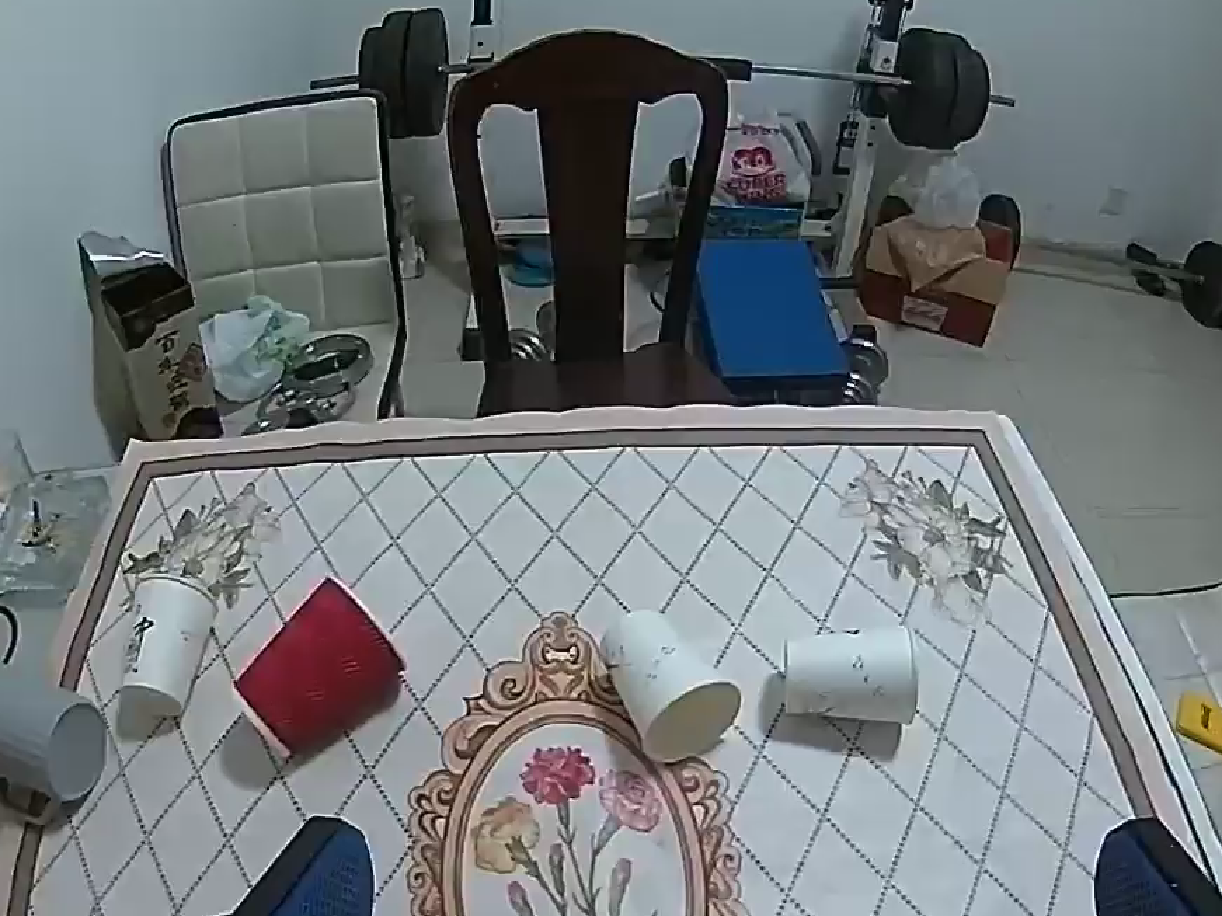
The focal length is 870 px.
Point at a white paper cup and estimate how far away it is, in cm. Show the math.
Pixel: (682, 703)
Opposite edges: (604, 636), (715, 742)
Apparent size = √((715 - 604)² + (742 - 636)²) = 153 px
Real size ≈ 10.4 cm
Distance = focal length × real size / apparent size = 870 × 10.4 / 153 = 59.1 cm
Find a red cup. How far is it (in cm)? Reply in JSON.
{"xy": [323, 672], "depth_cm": 52.7}
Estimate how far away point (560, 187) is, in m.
1.214
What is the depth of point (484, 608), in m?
0.653
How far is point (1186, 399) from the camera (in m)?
2.336
